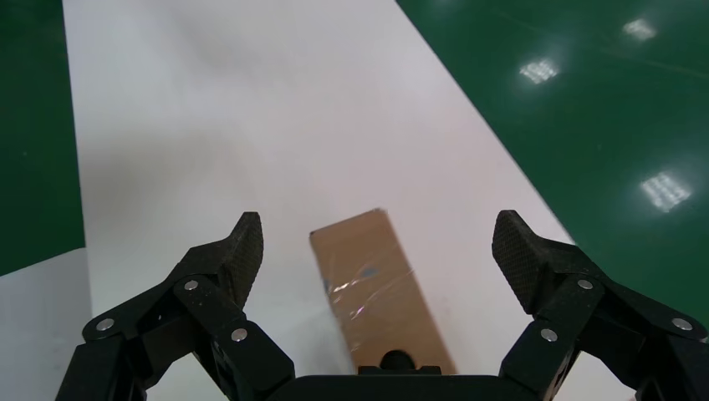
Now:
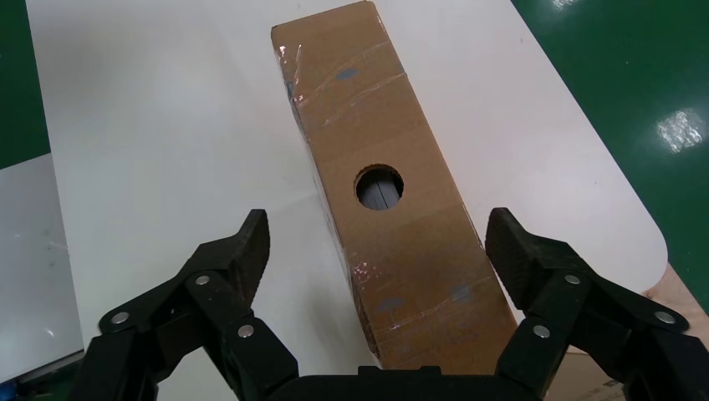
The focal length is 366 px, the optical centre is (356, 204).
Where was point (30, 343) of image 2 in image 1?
out of view
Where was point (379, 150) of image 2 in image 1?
[395, 337]
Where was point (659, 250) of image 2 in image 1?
hidden
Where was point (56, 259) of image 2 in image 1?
[63, 360]
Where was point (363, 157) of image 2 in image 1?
[384, 343]
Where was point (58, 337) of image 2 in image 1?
out of view
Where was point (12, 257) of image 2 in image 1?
[18, 360]
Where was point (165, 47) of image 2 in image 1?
[193, 175]
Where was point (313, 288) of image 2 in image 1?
out of view
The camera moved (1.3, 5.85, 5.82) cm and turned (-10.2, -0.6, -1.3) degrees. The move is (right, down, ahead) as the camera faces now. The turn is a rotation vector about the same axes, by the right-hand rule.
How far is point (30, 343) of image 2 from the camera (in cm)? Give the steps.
In image 1: out of view, so can't triangulate
Estimated depth ~ 71.0 cm
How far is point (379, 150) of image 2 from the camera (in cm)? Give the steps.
In image 1: (395, 337)
Lens distortion: small
Corrected for the turn = (395, 337) rotated by (10.2, 0.6, 1.3) degrees = (395, 268)
Disparity in y = 268 - 150 = 118 px
Pixels from centre = 268 - 204 = 64 px
Depth = (focal length * move down - pixels from centre * move ahead) / disparity = (366 * 5.85 - 64 * 5.82) / 118 = (2141.1 - 372.48) / 118 = 1768.62 / 118 = 15.0 cm
